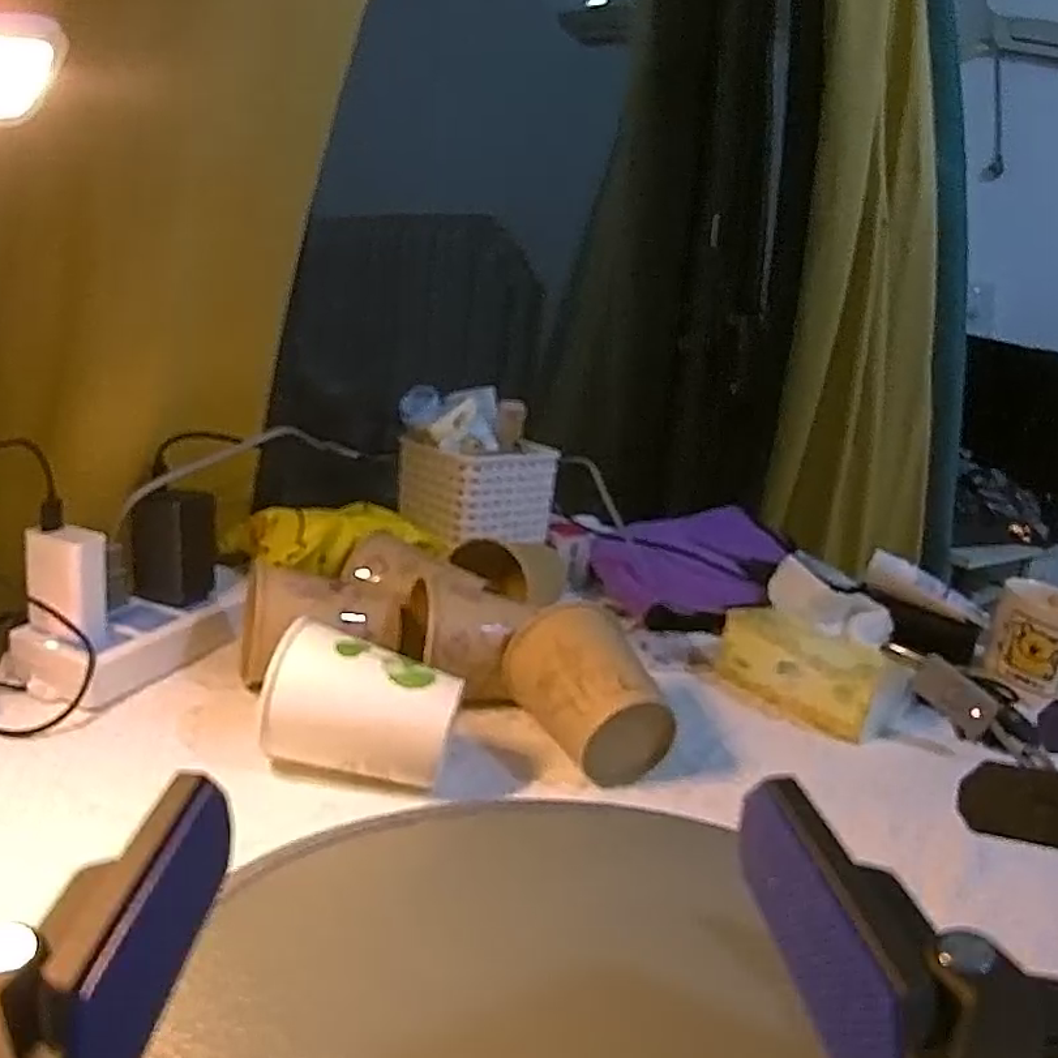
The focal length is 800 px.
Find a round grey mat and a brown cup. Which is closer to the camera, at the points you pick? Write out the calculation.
Round grey mat: pixel (485, 1044), depth ≈ 21.8 cm
Brown cup: pixel (590, 692), depth ≈ 37.5 cm
Compare the depths: 21.8 < 37.5
Closer: round grey mat
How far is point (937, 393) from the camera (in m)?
1.12
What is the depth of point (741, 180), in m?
1.08
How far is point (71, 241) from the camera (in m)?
0.38
